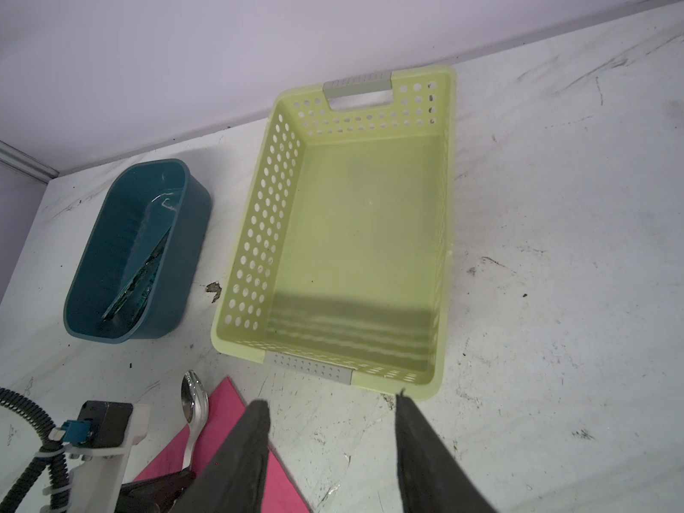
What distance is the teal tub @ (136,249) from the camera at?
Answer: 46.2 cm
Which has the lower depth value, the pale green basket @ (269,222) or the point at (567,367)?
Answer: the point at (567,367)
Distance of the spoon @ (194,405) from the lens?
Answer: 32.4 cm
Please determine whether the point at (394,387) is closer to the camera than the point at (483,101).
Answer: yes
